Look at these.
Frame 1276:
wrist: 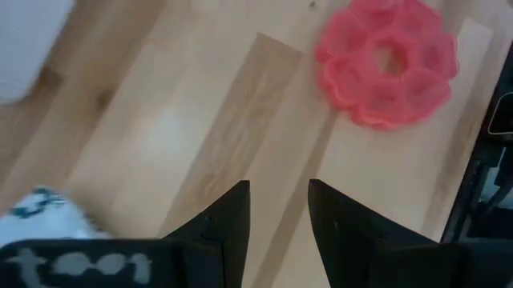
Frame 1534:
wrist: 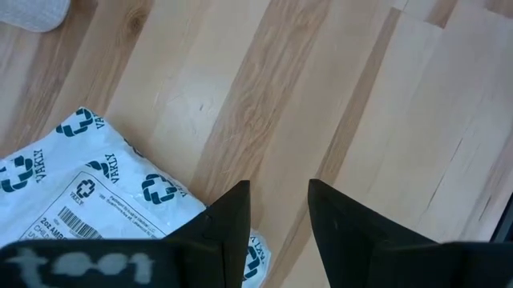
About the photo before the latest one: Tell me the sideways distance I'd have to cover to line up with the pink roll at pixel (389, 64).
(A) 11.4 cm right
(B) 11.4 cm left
A
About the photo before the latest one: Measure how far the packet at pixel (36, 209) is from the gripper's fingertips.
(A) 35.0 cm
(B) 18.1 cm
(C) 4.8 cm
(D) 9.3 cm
B
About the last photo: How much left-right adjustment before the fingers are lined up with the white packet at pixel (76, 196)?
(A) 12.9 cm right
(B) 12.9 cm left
B
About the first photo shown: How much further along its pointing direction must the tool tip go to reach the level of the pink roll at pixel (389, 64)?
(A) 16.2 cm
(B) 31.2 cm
A
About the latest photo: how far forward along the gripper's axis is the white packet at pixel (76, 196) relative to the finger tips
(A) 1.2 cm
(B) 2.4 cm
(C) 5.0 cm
C
